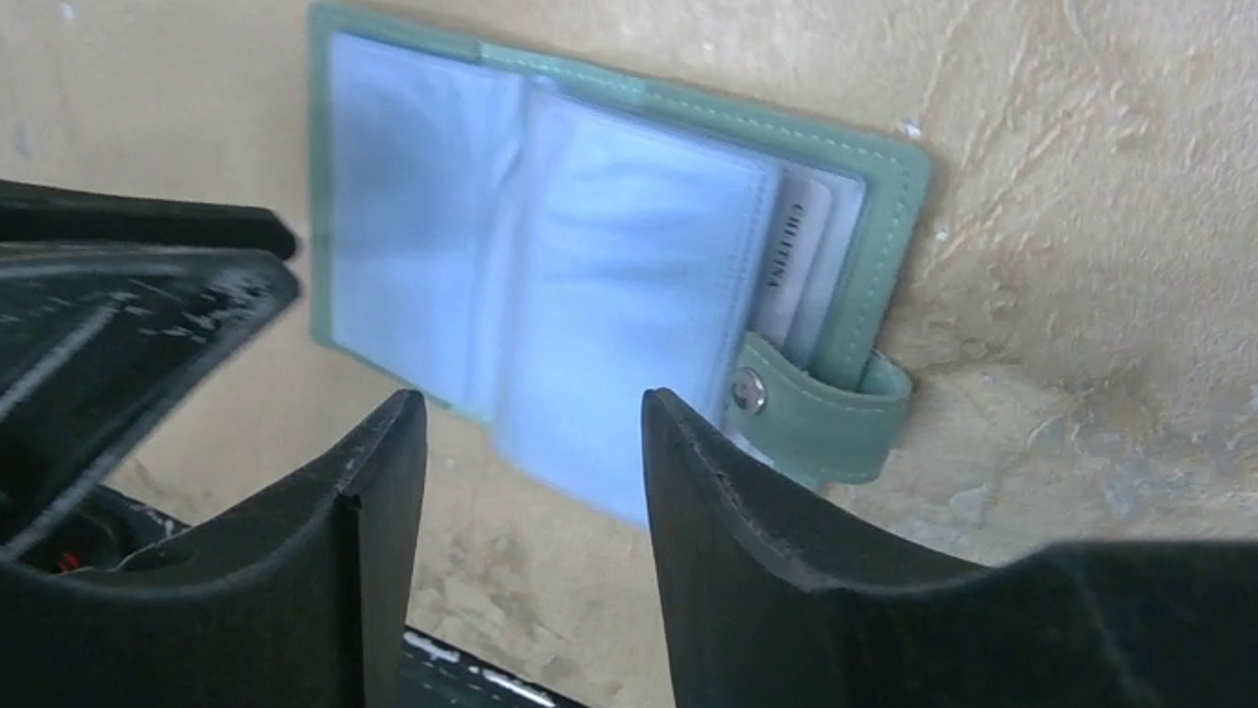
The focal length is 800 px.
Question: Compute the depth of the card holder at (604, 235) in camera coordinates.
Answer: 0.177 m.

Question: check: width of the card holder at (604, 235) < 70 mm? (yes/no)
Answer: No.

